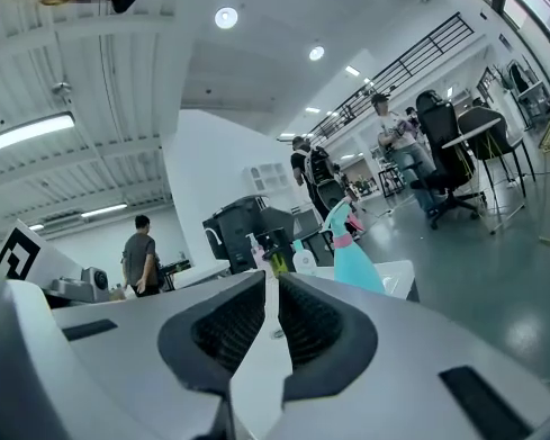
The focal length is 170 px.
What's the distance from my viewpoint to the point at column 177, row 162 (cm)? 200.3
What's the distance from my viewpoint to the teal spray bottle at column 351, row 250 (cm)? 26.2
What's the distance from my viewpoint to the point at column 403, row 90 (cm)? 326.4
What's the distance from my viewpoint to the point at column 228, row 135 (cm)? 324.5
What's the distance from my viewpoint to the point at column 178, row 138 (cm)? 201.0
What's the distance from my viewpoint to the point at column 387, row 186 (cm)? 429.1
